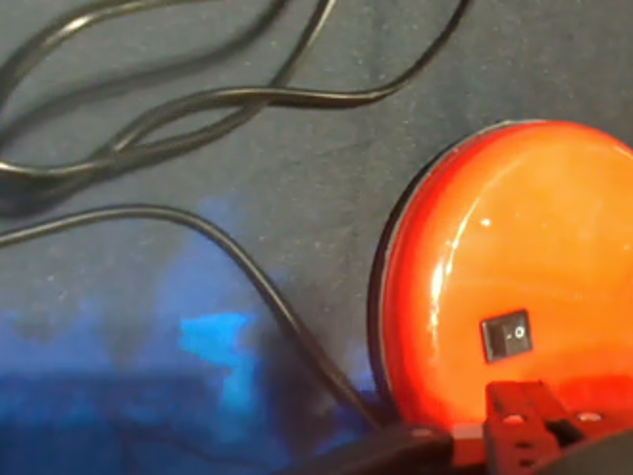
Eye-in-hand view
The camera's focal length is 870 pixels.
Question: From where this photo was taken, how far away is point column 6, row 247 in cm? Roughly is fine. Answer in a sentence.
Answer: The photo places point column 6, row 247 at a depth of 25 centimeters.

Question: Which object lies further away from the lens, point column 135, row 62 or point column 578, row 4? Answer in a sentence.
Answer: Of point column 135, row 62 and point column 578, row 4, the more remote from the camera is point column 578, row 4.

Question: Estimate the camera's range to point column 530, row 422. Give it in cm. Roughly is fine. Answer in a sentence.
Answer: Judging by eye, point column 530, row 422 is 13 centimeters from the camera.

